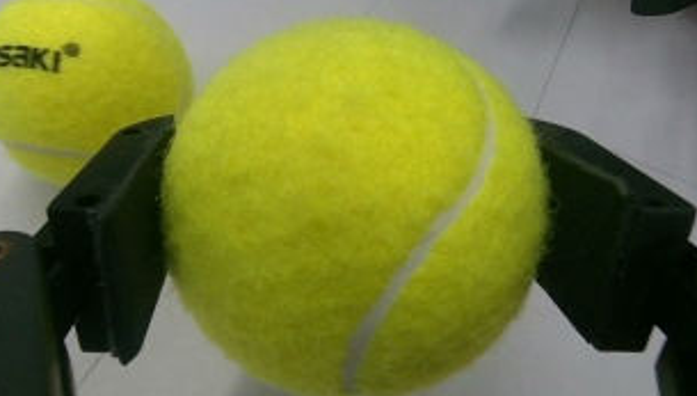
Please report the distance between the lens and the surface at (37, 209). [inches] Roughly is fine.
7 in.
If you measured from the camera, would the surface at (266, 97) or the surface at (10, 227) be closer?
The surface at (266, 97).
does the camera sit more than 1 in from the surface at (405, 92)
Yes.
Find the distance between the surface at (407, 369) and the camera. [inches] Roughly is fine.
3 in.
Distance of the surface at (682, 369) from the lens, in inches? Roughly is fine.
3 in.
